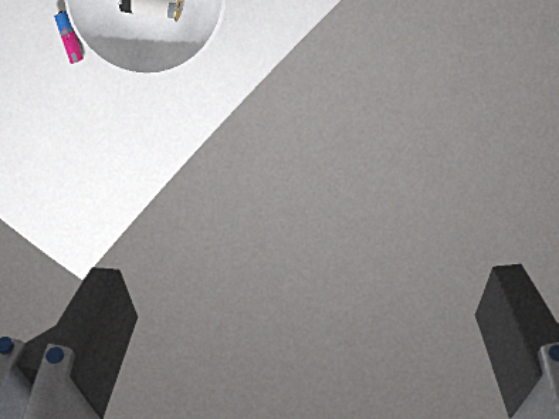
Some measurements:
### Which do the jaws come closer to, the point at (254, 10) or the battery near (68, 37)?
the point at (254, 10)

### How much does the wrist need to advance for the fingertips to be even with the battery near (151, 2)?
261 mm

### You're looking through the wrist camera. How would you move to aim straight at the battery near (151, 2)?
123 mm left, then 34 mm up

